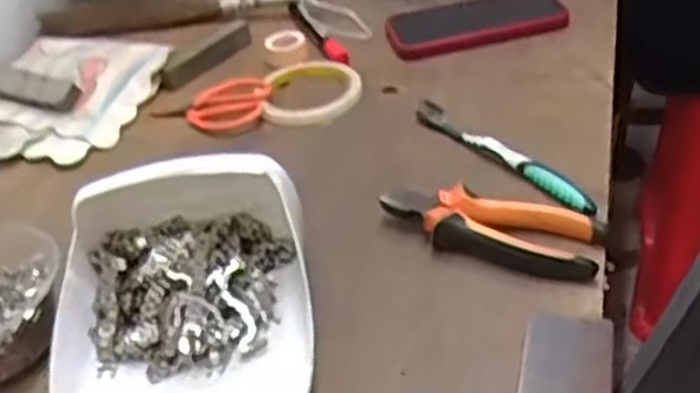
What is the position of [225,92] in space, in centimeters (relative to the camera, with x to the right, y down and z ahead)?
(-11.3, -9.4, 77.5)

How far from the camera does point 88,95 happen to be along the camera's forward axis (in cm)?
78.0

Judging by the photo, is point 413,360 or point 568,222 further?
point 568,222

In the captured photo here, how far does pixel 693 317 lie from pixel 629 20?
2.291 ft

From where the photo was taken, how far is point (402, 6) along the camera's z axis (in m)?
0.92

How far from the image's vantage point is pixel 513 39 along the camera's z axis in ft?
2.65

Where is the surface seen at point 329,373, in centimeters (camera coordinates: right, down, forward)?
(-1.2, 10.2, 49.3)

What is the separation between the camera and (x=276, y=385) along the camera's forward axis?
489mm

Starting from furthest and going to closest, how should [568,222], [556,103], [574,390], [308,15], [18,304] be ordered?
[308,15], [556,103], [568,222], [18,304], [574,390]

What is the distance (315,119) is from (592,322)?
12.76 inches

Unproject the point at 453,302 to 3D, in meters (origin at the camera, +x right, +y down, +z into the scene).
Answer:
(0.066, 0.068, 0.550)

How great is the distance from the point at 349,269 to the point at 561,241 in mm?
144

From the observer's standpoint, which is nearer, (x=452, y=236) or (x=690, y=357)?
(x=452, y=236)

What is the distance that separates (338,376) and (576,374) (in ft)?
0.44

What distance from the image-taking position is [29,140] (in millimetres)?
759

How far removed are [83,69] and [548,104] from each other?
427 millimetres

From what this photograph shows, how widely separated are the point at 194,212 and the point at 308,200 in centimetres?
9.7

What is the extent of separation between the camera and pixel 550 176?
2.016 feet

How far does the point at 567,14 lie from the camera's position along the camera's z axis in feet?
2.68

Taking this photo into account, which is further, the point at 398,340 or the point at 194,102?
the point at 194,102

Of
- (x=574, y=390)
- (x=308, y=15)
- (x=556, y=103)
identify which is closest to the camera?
(x=574, y=390)

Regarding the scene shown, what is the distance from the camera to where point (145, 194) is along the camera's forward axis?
1.900 feet

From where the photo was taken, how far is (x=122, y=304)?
54.0cm
